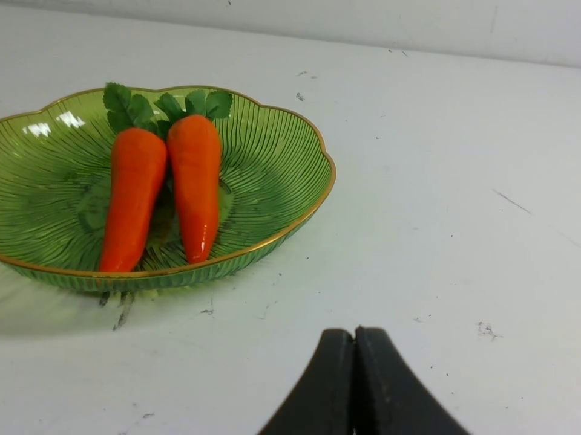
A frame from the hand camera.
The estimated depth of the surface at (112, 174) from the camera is 14.7 inches.
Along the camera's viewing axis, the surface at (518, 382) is 11.6 inches out.
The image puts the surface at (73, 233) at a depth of 15.1 inches.
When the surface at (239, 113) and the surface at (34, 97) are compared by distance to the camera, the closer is the surface at (239, 113).
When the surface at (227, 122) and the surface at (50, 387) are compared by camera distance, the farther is the surface at (227, 122).
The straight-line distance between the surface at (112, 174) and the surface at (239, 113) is 5.2 inches.
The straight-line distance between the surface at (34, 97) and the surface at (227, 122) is 9.2 inches.
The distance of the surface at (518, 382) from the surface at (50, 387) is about 9.8 inches.
